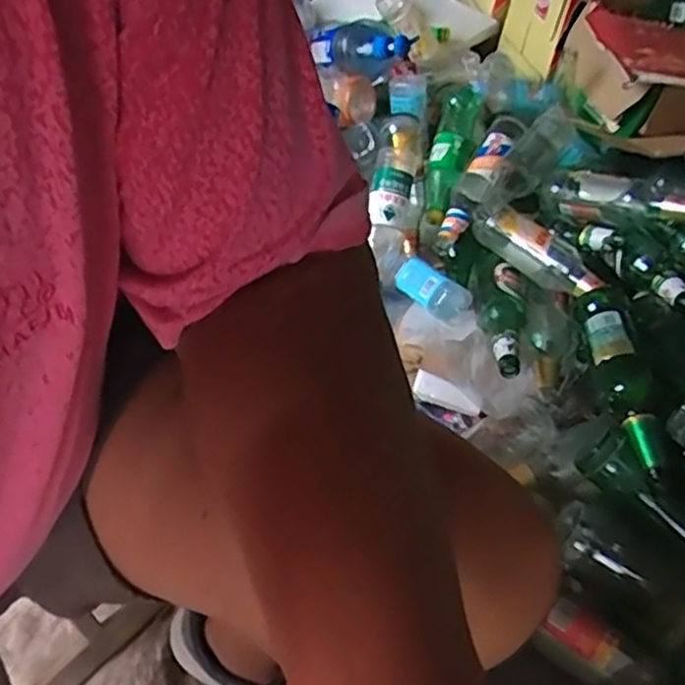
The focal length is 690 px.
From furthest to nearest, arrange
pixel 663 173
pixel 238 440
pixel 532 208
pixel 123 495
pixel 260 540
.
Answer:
pixel 532 208 > pixel 663 173 > pixel 123 495 > pixel 238 440 > pixel 260 540

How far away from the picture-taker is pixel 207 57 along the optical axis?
232 millimetres

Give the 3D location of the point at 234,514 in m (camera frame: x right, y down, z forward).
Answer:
(-0.039, 0.063, 0.251)

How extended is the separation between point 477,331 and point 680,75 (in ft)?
1.481

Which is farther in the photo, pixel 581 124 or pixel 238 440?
pixel 581 124

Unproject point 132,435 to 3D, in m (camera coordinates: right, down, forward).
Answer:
(-0.113, 0.050, 0.370)

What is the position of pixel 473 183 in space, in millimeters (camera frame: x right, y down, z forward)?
(205, -247, 1068)

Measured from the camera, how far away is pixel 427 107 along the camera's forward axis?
119.0cm

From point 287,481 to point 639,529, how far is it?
2.232 ft

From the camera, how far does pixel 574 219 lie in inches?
39.66

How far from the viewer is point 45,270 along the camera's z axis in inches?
9.33

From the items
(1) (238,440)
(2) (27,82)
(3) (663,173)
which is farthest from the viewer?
(3) (663,173)

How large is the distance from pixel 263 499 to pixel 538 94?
1.156 metres

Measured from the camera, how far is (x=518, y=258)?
3.343 ft

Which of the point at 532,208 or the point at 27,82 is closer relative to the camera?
the point at 27,82

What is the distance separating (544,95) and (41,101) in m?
1.159

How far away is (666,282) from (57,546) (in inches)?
30.61

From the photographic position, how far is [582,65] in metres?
1.116

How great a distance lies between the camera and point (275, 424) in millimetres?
261

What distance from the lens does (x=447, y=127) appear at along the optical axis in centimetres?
113.8

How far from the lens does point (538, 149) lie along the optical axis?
1.066 meters

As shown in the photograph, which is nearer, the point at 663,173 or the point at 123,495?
the point at 123,495

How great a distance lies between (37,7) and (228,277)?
12.8cm
